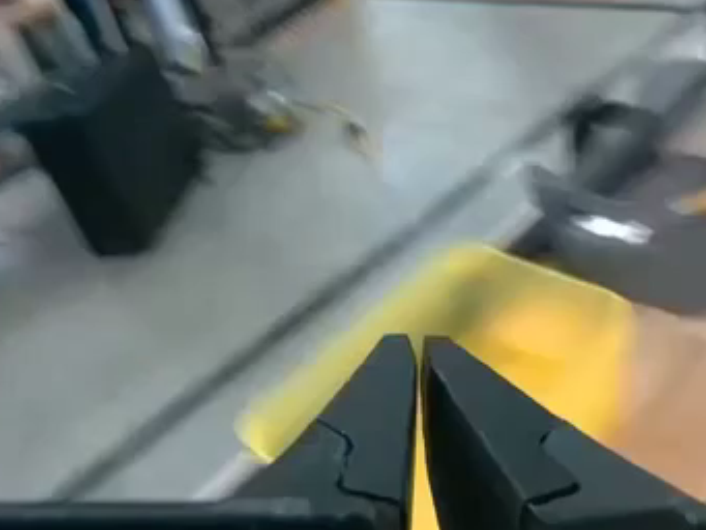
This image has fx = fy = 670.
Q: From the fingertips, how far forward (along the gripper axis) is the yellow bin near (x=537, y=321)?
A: 27.0cm along the approach axis.
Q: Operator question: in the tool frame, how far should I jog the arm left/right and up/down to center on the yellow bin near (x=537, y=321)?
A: Move 9.9cm to the right and 12.6cm down.
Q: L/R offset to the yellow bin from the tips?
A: Should be 9.9cm to the right.
